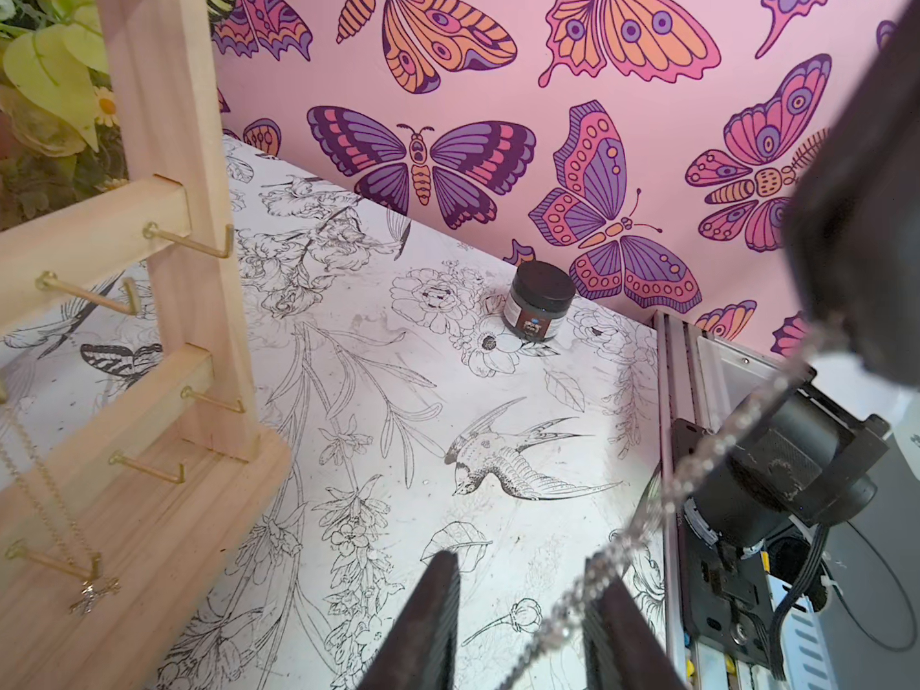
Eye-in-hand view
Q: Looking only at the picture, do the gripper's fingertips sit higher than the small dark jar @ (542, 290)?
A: No.
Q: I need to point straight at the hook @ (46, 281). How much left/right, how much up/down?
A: Translate 15.4 centimetres left and 3.8 centimetres up.
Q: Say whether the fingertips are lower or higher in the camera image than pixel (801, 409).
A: The fingertips are lower in the camera image.
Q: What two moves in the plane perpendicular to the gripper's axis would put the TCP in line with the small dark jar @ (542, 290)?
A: Shift 1.9 centimetres right and 8.7 centimetres down.
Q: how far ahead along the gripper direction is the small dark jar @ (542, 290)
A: That'd be 37.2 centimetres.
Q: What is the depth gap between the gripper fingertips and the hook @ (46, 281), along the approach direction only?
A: Estimated 6.9 centimetres.
